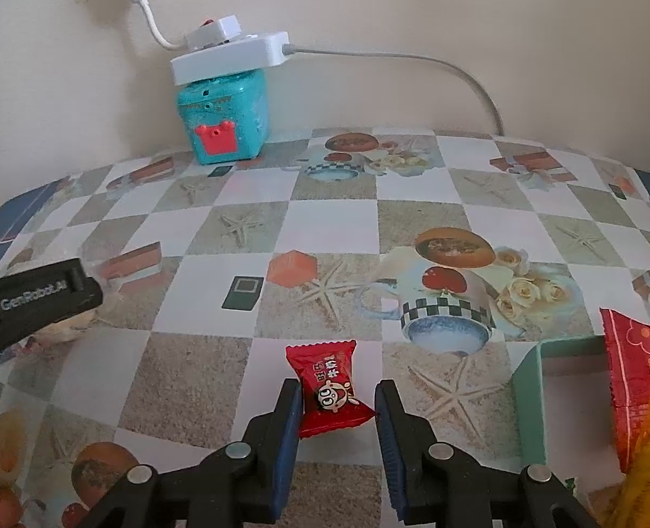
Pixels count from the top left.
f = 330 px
closer: the spot at x=567, y=292 or the spot at x=512, y=239 ... The spot at x=567, y=292.
the spot at x=603, y=239 z distance from camera ... 0.205 m.
the spot at x=142, y=440 vs the spot at x=184, y=97 nearer camera ... The spot at x=142, y=440.
the spot at x=560, y=413 distance from viewpoint ... 0.116 m.
the spot at x=579, y=341 to the spot at x=560, y=413 dist ... 0.037 m.
the spot at x=579, y=341 camera range ... 0.114 m.
